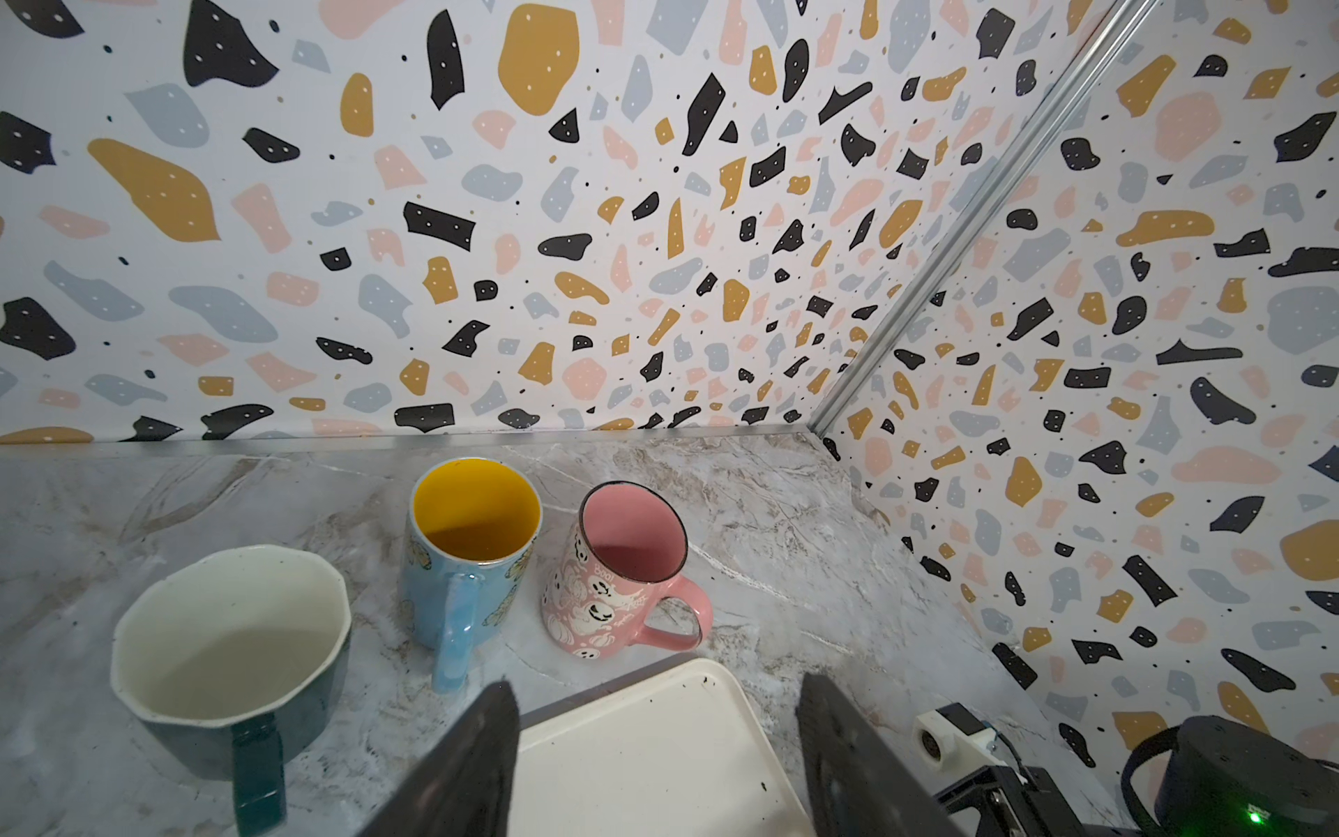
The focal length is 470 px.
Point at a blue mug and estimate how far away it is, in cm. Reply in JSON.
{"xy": [476, 515], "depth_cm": 35.9}
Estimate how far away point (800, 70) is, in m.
0.432
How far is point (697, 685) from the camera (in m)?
0.413
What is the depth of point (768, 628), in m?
0.495
